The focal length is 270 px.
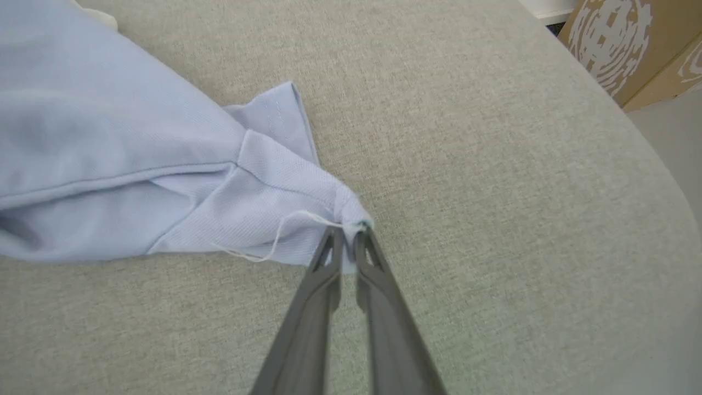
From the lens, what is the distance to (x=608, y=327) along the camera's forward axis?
0.126m

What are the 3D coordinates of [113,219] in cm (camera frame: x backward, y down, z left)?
(-12.4, 1.1, 11.0)

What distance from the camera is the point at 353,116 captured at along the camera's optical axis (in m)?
0.166

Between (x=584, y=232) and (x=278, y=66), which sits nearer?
(x=584, y=232)

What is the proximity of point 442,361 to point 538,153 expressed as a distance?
130mm

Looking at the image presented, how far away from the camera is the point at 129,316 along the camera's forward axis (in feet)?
0.409

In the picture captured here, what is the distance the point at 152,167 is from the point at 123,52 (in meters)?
0.077

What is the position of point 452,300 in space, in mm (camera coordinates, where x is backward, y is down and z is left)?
(-130, 50, -50)

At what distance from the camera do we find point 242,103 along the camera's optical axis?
16.9 cm

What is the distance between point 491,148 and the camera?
16.1 cm

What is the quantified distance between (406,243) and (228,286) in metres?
0.090

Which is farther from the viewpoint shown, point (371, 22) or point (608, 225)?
point (371, 22)

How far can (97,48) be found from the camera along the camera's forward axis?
0.471ft

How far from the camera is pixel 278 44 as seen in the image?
0.633ft

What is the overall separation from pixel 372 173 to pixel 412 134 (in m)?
0.037

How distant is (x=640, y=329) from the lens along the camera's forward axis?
0.125 metres

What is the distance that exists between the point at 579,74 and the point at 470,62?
82 mm

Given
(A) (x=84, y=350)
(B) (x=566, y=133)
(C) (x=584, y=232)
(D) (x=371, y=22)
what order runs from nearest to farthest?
(A) (x=84, y=350), (C) (x=584, y=232), (B) (x=566, y=133), (D) (x=371, y=22)

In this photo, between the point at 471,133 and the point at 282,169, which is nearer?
the point at 282,169

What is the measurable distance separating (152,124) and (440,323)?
6.53 inches

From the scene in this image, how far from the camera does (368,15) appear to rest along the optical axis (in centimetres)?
21.0

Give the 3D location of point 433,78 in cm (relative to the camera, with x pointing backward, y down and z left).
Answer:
(-18.1, -8.0, -5.7)

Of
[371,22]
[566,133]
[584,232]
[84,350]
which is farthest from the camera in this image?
[371,22]
